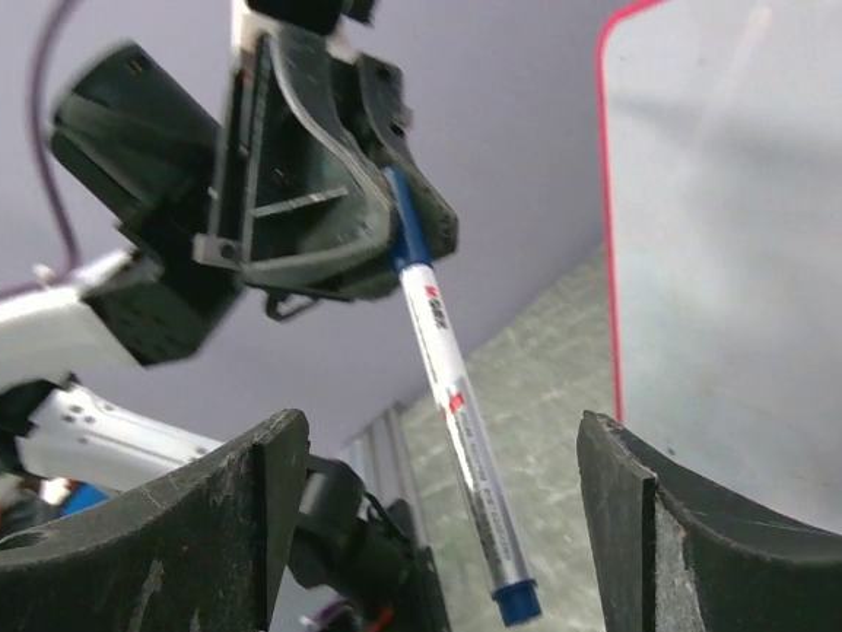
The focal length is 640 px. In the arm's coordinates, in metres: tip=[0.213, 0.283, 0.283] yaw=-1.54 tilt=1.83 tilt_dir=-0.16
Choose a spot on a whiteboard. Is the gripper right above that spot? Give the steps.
Whiteboard: at (841, 132)
Where the gripper would land: (468, 452)
Gap right in the image ~ 0.154 m
Gap up in the image ~ 0.172 m
Image right, in the arm's axes = (cos(yaw), sin(yaw)) = (cos(-1.54), sin(-1.54)) = (0.031, -1.000)
Image up, in the arm's axes = (-sin(yaw), cos(yaw)) = (1.000, 0.031)
Move = gap right * image right + gap up * image up = 0.154 * (0.031, -1.000) + 0.172 * (1.000, 0.031) = (0.177, -0.149) m
Target = tip + move = (0.213, 0.283) + (0.177, -0.149) = (0.390, 0.134) m
Distance to move = sqrt(0.177**2 + (-0.149)**2) = 0.231 m
Lined up (within 0.02 m)? 0.231 >= 0.02, so no
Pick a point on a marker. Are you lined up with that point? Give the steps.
Marker: at (514, 590)
Where the gripper would land: (468, 452)
Gap right in the image ~ -0.001 m
Gap up in the image ~ -0.029 m
Image right, in the arm's axes = (cos(yaw), sin(yaw)) = (cos(-1.54), sin(-1.54)) = (0.031, -1.000)
Image up, in the arm's axes = (-sin(yaw), cos(yaw)) = (1.000, 0.031)
Move = gap right * image right + gap up * image up = -0.001 * (0.031, -1.000) + (-0.029) * (1.000, 0.031) = (-0.029, 0.000) m
Target = tip + move = (0.213, 0.283) + (-0.029, 0.000) = (0.184, 0.283) m
Distance to move = sqrt((-0.029)**2 + 0.000**2) = 0.029 m
Lined up (within 0.02 m)? 0.029 >= 0.02, so no
